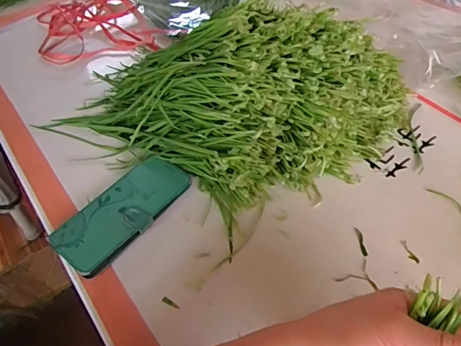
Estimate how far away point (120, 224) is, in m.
0.471
